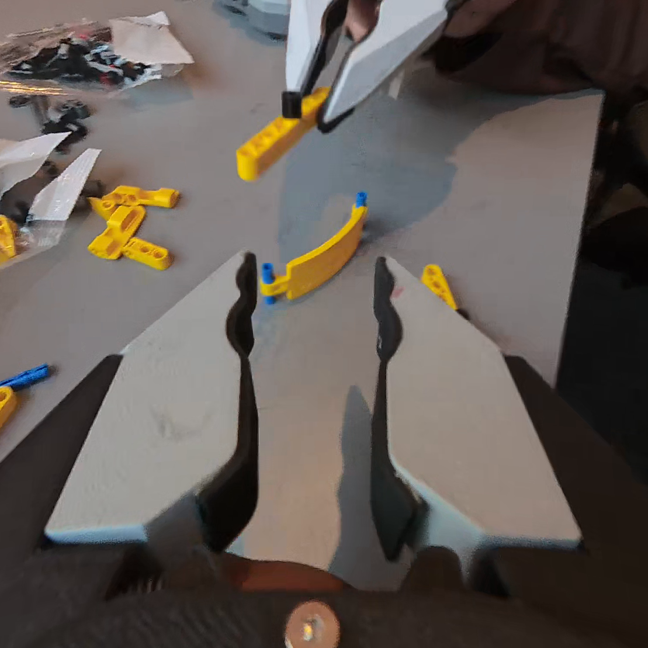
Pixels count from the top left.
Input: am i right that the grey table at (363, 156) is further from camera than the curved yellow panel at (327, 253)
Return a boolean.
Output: True
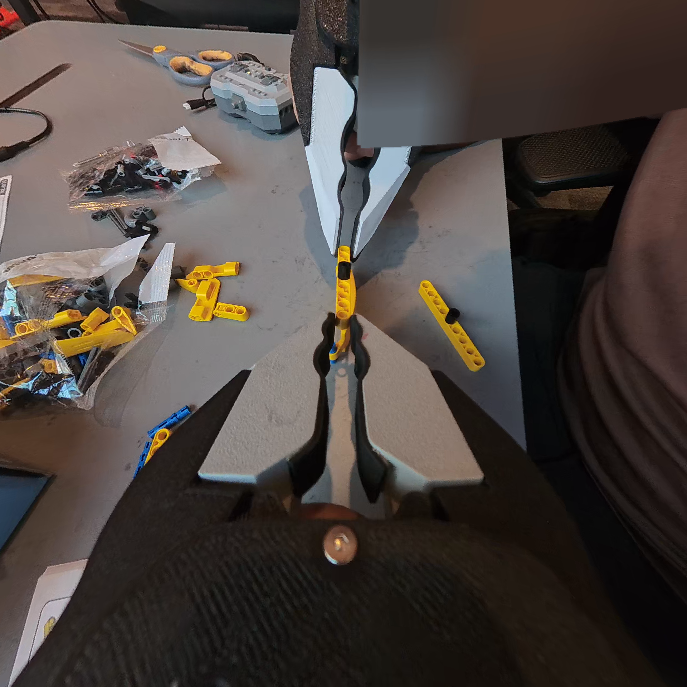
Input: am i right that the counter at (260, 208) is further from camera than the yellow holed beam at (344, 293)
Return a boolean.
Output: True
